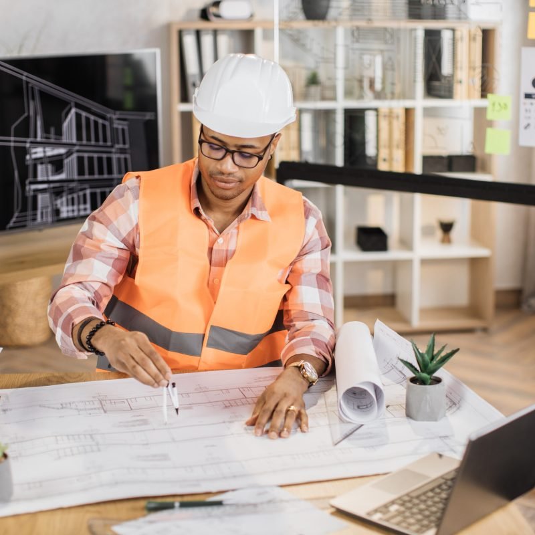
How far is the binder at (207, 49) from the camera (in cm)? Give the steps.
Edge pixels: (202, 30), (206, 72)
Real size ≈ 21.2 cm
Size in the image = √((206 − 202)² + (72 − 30)²) = 42 px
Focal length ≈ 790 px
Depth = focal length × real size ÷ size in the image = 790 × 21.2 ÷ 42 = 398.8 cm
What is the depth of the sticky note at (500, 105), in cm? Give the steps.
Edge pixels: (496, 94), (496, 120)
Real size ≈ 9.4 cm
Size in the image = 120 − 94 = 26 px
Depth = focal length × real size ÷ size in the image = 790 × 9.4 ÷ 26 = 285.6 cm
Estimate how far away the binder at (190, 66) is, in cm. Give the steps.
Edge pixels: (182, 30), (192, 101)
Real size ≈ 35.7 cm
Size in the image = √((192 − 182)² + (101 − 30)²) = 72 px
Depth = focal length × real size ÷ size in the image = 790 × 35.7 ÷ 72 = 391.7 cm
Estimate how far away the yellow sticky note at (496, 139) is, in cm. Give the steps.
Edge pixels: (497, 128), (497, 154)
Real size ≈ 9.7 cm
Size in the image = 154 − 128 = 26 px
Depth = focal length × real size ÷ size in the image = 790 × 9.7 ÷ 26 = 294.7 cm
